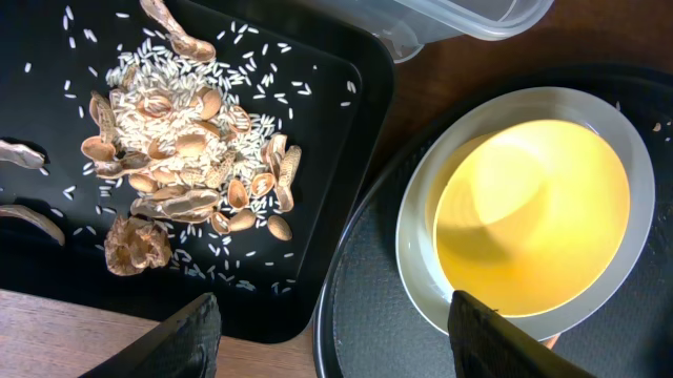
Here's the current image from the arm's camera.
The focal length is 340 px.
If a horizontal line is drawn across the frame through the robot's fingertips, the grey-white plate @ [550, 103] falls above it.
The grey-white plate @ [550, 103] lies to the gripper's right.
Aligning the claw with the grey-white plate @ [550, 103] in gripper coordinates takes 139 millimeters to the right and 26 millimeters up.
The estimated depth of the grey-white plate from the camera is 219 millimeters.
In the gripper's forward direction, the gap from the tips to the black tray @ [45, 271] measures 85 millimeters.
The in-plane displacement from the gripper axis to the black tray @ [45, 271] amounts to 170 millimeters to the left and 58 millimeters down.
